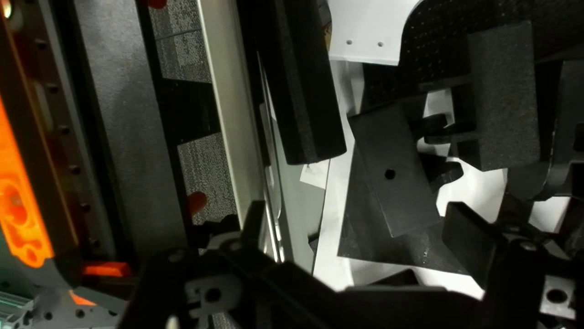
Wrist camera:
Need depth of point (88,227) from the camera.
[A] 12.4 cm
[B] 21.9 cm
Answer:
[B] 21.9 cm
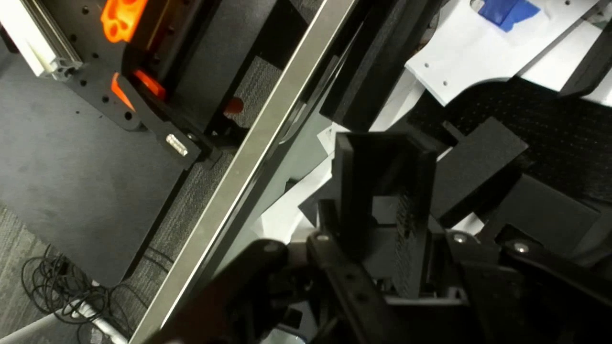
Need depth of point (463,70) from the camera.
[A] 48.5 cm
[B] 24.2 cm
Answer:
[B] 24.2 cm
